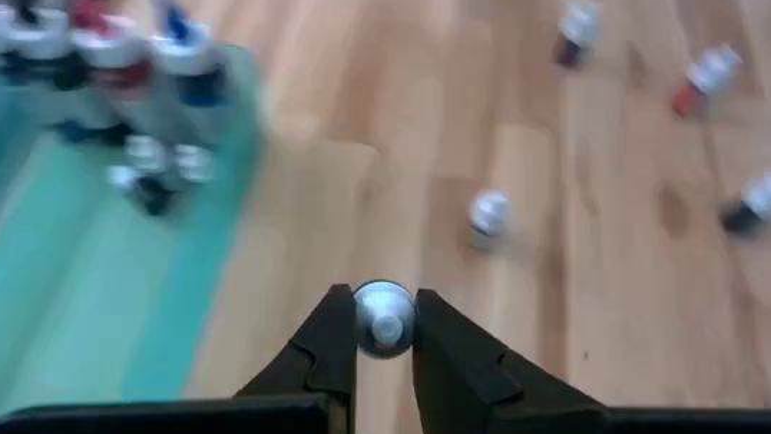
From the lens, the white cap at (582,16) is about 0.31m away.
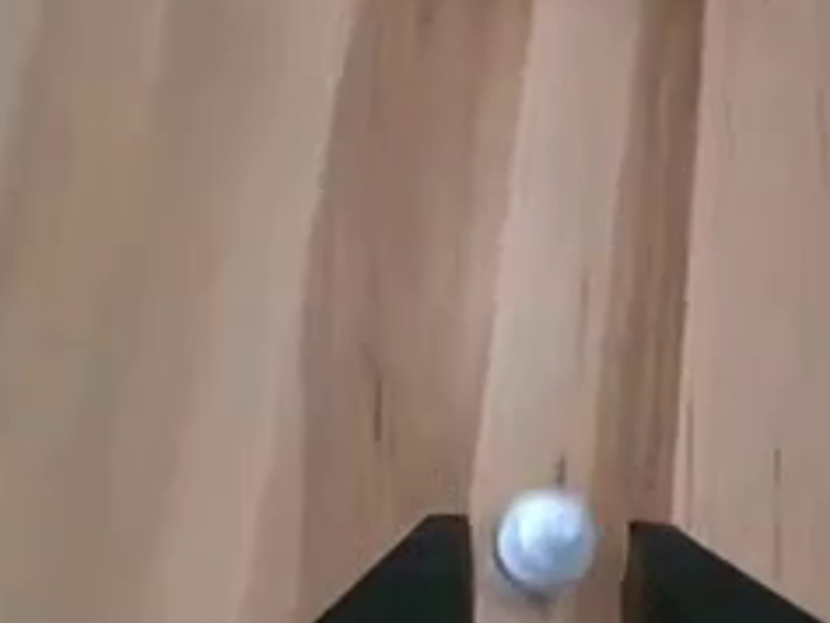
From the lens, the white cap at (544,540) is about 0.20m away.
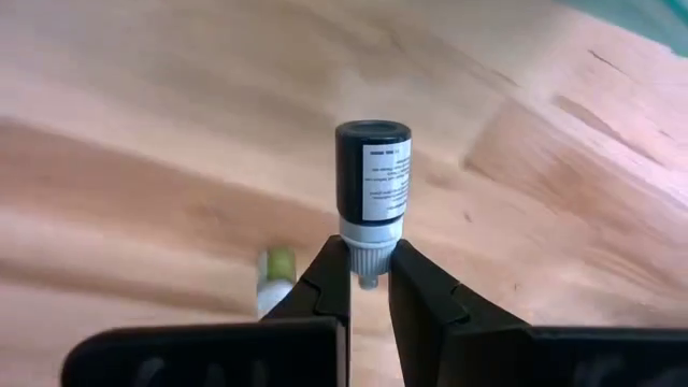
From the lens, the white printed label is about 0.08m away.
